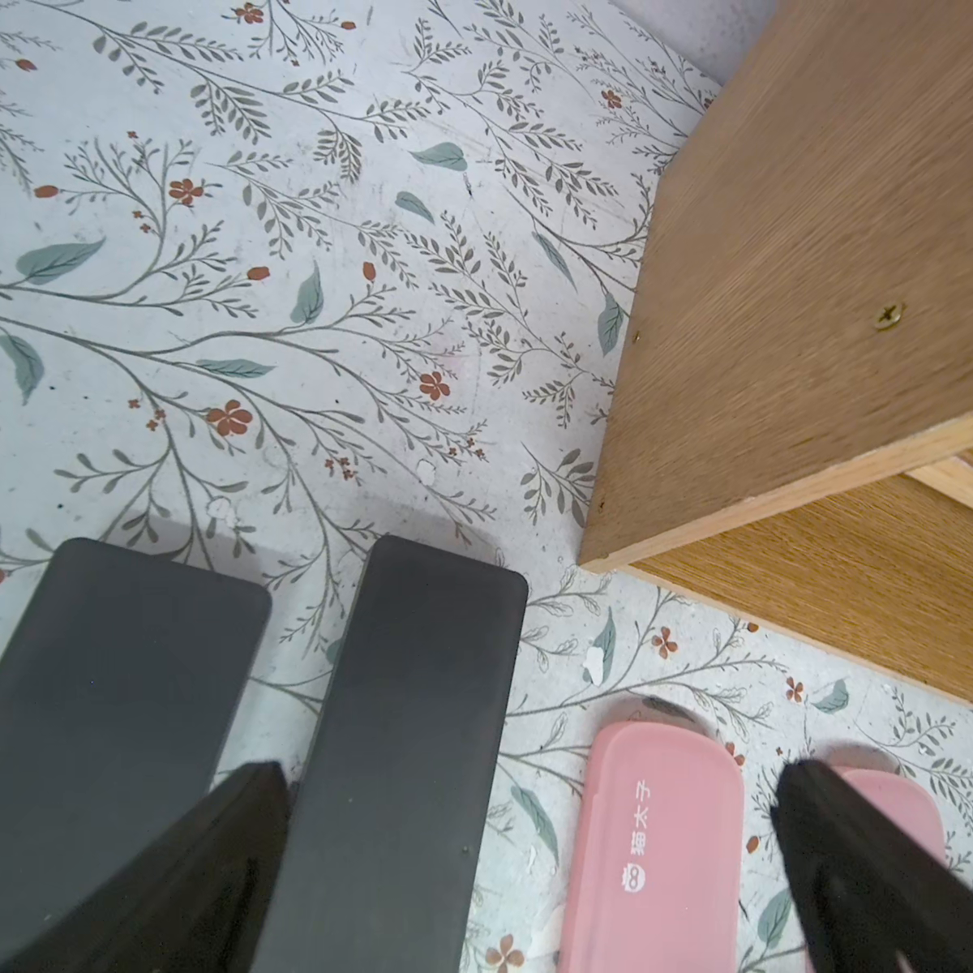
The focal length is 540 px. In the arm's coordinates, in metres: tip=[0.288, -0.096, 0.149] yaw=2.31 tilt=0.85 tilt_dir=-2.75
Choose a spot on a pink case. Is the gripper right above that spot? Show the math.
Pink case: at (657, 889)
Where the gripper would land: (430, 730)
Gap right in the picture ≈ 0.101 m
Gap up in the picture ≈ -0.062 m
Picture right, in the arm's axes = (cos(yaw), sin(yaw)) = (cos(2.31), sin(2.31)) = (-0.674, 0.739)
Picture up, in the arm's axes = (-sin(yaw), cos(yaw)) = (-0.739, -0.674)
Move = gap right × picture right + gap up × picture up = 0.101 × (-0.674, 0.739) + (-0.062) × (-0.739, -0.674) = (-0.022, 0.116) m
Target = tip + move = (0.288, -0.096) + (-0.022, 0.116) = (0.266, 0.020) m
Distance to move = √((-0.022)² + 0.116²) = 0.118 m
Lined up (within 0.02 m)? 0.118 ≥ 0.02, so no
